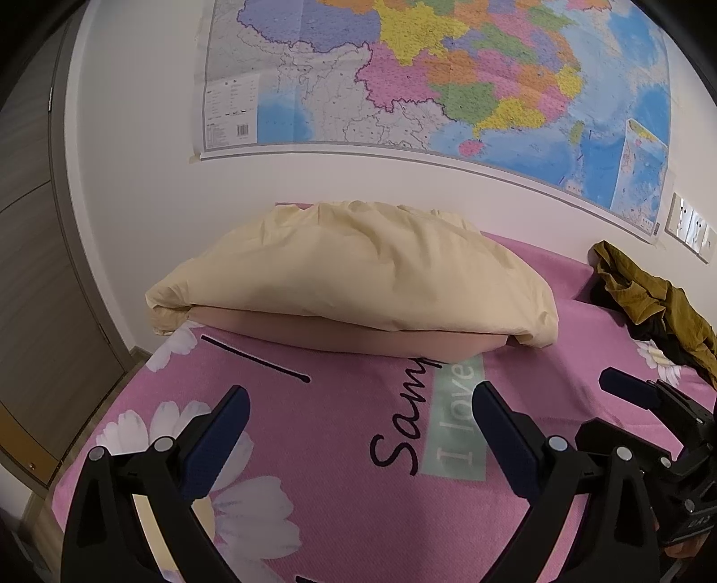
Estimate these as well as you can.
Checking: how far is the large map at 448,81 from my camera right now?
29 centimeters.

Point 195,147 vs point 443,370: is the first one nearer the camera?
Nope.

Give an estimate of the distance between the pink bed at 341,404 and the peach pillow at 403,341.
8 centimeters.

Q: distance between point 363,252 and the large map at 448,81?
32 centimeters.

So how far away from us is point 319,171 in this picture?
43 centimeters.

